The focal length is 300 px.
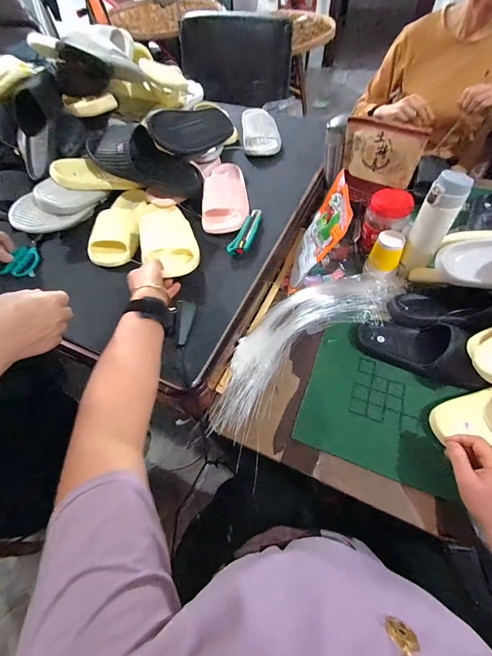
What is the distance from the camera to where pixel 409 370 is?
0.56 metres

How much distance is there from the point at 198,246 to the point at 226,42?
1197mm

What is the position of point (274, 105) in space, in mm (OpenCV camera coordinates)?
(116, -923, 1230)

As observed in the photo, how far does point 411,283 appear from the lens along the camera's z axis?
0.66m

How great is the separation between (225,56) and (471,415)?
1.57 meters

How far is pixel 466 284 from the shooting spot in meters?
0.56

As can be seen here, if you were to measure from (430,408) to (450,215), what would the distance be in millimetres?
361

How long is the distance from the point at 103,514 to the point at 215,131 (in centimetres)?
85.6

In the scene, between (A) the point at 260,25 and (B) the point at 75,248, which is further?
(A) the point at 260,25

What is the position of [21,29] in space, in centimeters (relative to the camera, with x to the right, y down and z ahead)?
(-84.5, -112.4, 111.2)

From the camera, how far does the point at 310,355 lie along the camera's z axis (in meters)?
0.60

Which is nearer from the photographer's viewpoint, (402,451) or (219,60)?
(402,451)

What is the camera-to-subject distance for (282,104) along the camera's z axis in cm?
122.1

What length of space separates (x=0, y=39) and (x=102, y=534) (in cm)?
165.5

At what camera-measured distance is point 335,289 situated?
2.179ft

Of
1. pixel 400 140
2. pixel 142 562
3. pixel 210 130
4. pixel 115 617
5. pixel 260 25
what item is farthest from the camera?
pixel 260 25

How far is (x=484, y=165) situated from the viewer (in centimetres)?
93.4

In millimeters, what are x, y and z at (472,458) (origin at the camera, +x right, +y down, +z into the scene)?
(314, 181, 410)

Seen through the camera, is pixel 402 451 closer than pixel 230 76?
Yes

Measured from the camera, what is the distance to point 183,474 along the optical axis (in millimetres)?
1105

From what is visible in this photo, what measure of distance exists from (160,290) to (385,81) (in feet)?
3.54

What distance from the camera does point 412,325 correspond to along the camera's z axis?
1.902 feet

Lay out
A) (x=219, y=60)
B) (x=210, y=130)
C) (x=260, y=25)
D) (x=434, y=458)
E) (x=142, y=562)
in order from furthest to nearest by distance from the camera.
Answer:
(x=219, y=60), (x=260, y=25), (x=210, y=130), (x=434, y=458), (x=142, y=562)
